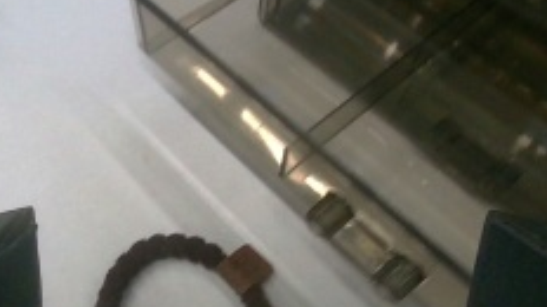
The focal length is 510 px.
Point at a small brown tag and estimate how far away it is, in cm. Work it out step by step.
Position in the image: (246, 268)
Endpoints: (232, 255), (258, 285)
Span in the image = sqrt((258 - 232)^2 + (285 - 255)^2) = 40 px
Physical span ≈ 1.4 cm
Distance = focal length * physical span / span in the image = 510 * 1.4 / 40 = 17.9 cm
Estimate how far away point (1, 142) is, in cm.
21.0
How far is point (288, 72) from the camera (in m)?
0.237
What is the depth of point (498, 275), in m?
0.085
